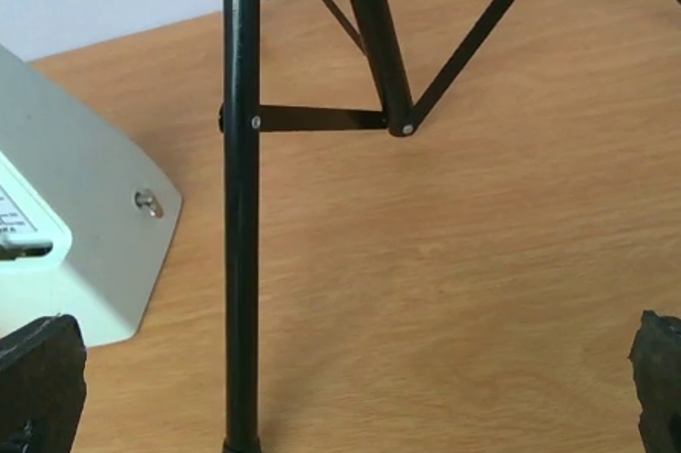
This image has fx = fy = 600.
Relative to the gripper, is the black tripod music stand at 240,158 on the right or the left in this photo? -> Left
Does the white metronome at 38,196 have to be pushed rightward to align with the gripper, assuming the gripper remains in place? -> Yes
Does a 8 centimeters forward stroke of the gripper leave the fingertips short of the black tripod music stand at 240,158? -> Yes
